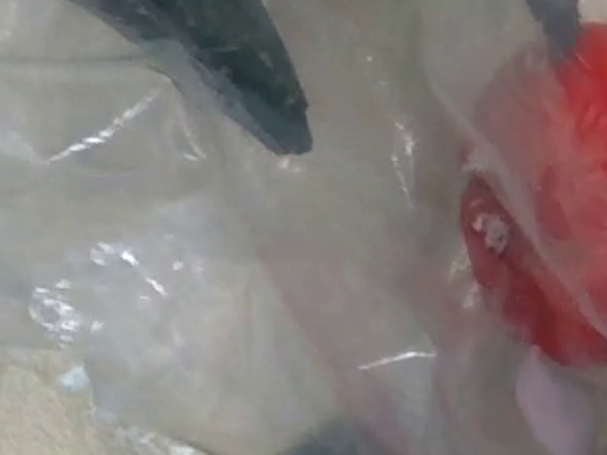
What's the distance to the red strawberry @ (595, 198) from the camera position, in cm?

14.2

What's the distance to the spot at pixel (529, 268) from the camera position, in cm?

14.3

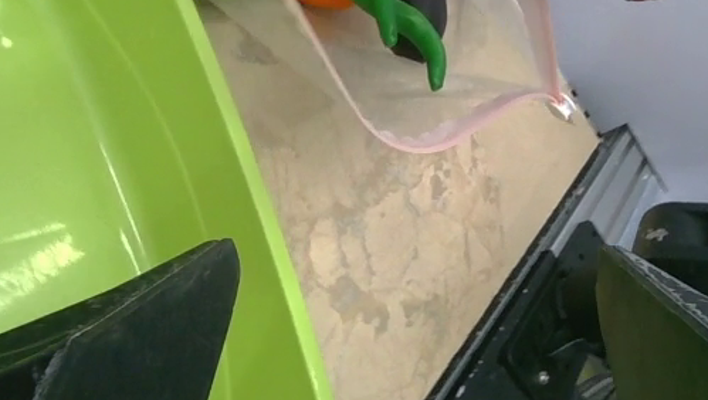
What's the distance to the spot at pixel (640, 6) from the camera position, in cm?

62.4

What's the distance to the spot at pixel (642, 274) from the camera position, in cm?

11.2

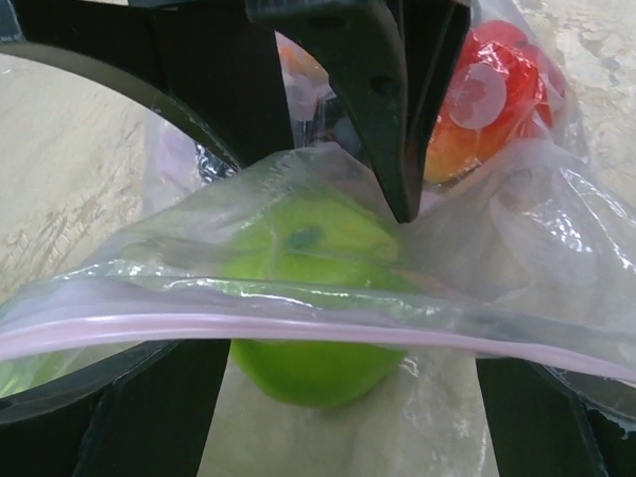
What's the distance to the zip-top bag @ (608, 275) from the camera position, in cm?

17.9

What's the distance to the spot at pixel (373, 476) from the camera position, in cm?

17.9

